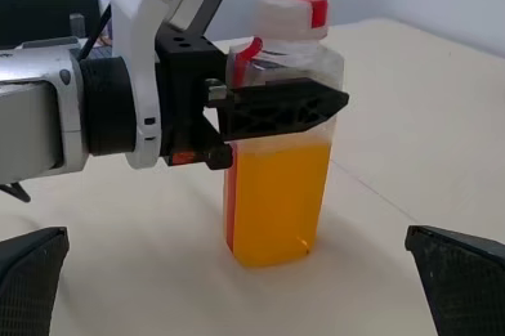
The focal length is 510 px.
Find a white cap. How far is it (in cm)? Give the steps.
Location: (291, 14)
Edge pixels: (255, 14), (327, 14)
Span in pixels = 327 - 255 = 72 px
Physical span: about 3.7 cm
Depth = focal length * physical span / span in pixels = 510 * 3.7 / 72 = 26.2 cm
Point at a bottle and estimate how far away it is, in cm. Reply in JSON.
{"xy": [275, 180], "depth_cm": 29.2}
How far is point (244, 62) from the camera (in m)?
0.252
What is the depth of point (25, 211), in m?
0.371
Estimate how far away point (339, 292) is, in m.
0.293
